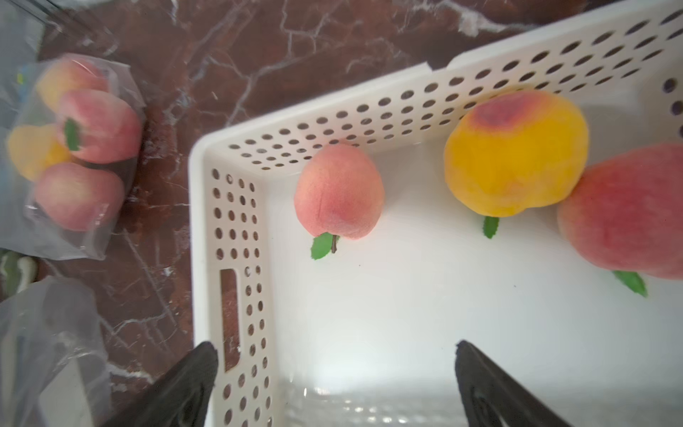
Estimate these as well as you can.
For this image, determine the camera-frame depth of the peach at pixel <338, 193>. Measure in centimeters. 16.6 centimeters
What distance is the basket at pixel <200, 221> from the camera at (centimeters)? 17.4 centimeters
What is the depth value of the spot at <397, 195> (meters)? 0.215 meters
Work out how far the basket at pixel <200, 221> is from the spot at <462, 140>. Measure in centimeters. 18.9 centimeters
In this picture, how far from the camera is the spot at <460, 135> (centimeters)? 16.0 centimeters
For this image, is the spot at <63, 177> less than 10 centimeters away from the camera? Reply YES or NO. NO
